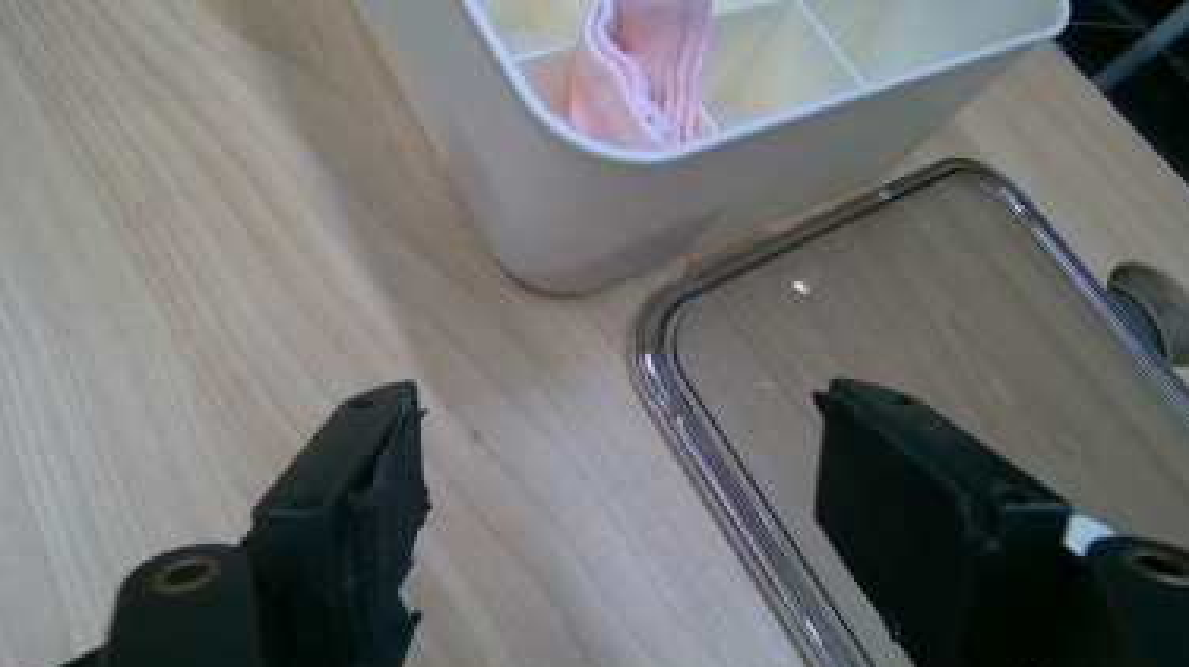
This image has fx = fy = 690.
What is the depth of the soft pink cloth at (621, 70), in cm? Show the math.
Actual size ≈ 3.7 cm
Endpoints: (573, 67), (699, 76)
Size in pixels = √((699 - 573)² + (76 - 67)²) = 126 px
Distance from the camera = focal length × actual size / size in pixels = 690 × 3.7 / 126 = 20.3 cm
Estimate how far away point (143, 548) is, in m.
0.17
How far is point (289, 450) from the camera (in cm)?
18.6
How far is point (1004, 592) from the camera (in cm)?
6.7
